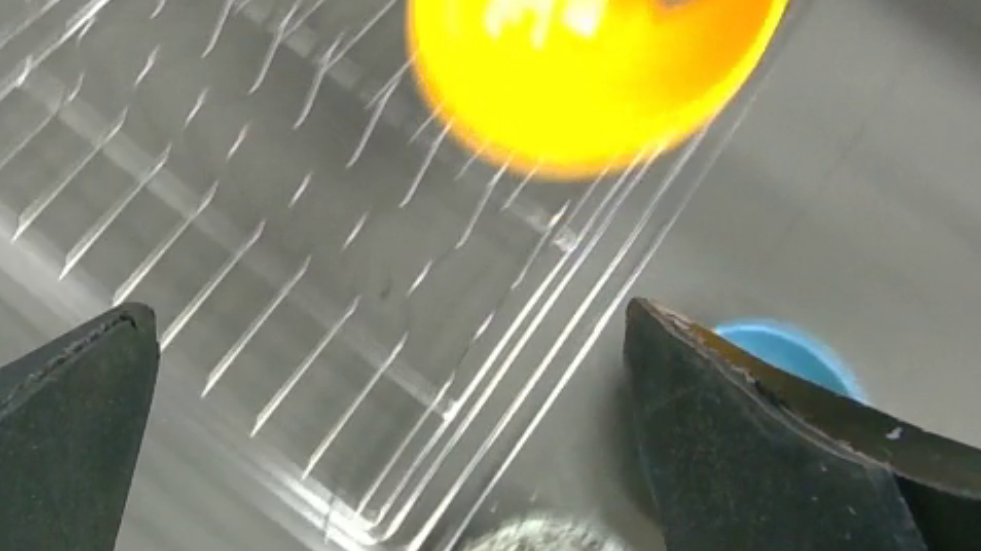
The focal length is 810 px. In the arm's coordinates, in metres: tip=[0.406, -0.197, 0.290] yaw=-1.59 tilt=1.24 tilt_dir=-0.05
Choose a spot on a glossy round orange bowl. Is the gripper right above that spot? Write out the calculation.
Glossy round orange bowl: pixel (556, 60)
Where the gripper would land: (335, 448)
Gap right in the picture ≈ 0.063 m
Gap up in the picture ≈ 0.107 m
Picture right, in the arm's axes = (cos(yaw), sin(yaw)) = (cos(-1.59), sin(-1.59)) = (-0.019, -1.000)
Picture up, in the arm's axes = (-sin(yaw), cos(yaw)) = (1.000, -0.019)
Move = gap right · picture right + gap up · picture up = 0.063 · (-0.019, -1.000) + 0.107 · (1.000, -0.019) = (0.106, -0.065) m
Target = tip + move = (0.406, -0.197) + (0.106, -0.065) = (0.512, -0.262) m
Length of the move = √(0.106² + (-0.065)²) = 0.124 m
Lined up (within 0.02 m)? 0.124 ≥ 0.02, so no
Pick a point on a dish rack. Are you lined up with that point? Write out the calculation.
Dish rack: pixel (138, 87)
Where the gripper would land: (335, 448)
Gap right in the picture ≈ -0.113 m
Gap up in the picture ≈ 0.187 m
Picture right, in the arm's axes = (cos(yaw), sin(yaw)) = (cos(-1.59), sin(-1.59)) = (-0.019, -1.000)
Picture up, in the arm's axes = (-sin(yaw), cos(yaw)) = (1.000, -0.019)
Move = gap right · picture right + gap up · picture up = -0.113 · (-0.019, -1.000) + 0.187 · (1.000, -0.019) = (0.189, 0.109) m
Target = tip + move = (0.406, -0.197) + (0.189, 0.109) = (0.595, -0.088) m
Length of the move = √(0.189² + 0.109²) = 0.218 m
Lined up (within 0.02 m)? 0.218 ≥ 0.02, so no
